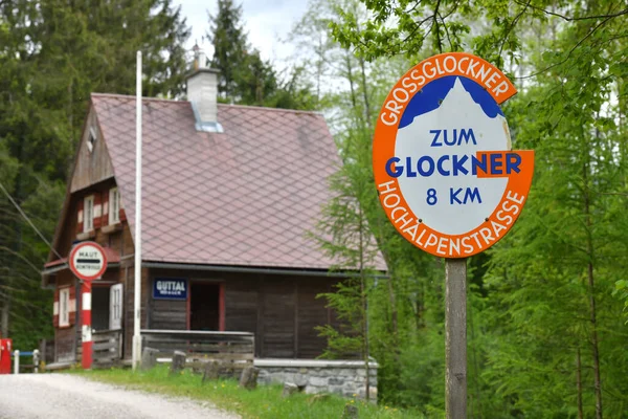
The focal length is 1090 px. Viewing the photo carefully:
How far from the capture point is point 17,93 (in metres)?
46.4

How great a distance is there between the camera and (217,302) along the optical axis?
3678 cm

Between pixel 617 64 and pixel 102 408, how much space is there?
29.4 feet

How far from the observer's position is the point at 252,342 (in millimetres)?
27688

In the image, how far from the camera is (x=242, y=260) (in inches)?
1188

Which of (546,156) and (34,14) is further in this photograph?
(34,14)

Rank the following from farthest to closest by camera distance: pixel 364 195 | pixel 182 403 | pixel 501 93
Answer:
pixel 364 195
pixel 182 403
pixel 501 93

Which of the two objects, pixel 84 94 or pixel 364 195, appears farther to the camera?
pixel 84 94

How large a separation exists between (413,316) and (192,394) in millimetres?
24195

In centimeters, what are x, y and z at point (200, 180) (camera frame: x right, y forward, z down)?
(-336, 3244, -85)

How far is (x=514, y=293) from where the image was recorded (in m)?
16.5

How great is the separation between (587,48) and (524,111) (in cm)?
132

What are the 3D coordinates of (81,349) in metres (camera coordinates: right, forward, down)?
(-6.83, 32.09, 4.10)

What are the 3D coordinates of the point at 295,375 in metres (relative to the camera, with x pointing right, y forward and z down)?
(-0.51, 30.30, 4.59)

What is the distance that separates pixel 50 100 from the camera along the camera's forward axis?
4750cm

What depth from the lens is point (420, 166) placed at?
6.66m

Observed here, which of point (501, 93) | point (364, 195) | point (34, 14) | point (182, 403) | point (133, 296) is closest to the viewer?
point (501, 93)

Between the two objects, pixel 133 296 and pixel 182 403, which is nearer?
pixel 182 403

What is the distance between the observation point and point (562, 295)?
16016 millimetres

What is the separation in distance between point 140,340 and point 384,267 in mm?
7365

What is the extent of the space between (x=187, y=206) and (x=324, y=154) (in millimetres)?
5583

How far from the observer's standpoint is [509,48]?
12.2 m

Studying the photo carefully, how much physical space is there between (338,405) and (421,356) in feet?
45.2
